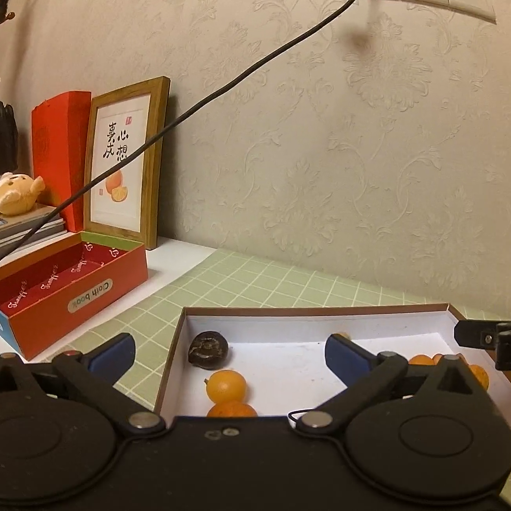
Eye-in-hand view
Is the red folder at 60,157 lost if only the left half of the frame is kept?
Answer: No
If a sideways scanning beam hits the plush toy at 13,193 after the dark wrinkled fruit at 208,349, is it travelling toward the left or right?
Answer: Left
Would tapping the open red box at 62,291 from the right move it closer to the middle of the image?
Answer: No
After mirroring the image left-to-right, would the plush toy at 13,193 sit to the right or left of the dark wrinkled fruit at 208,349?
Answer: Right
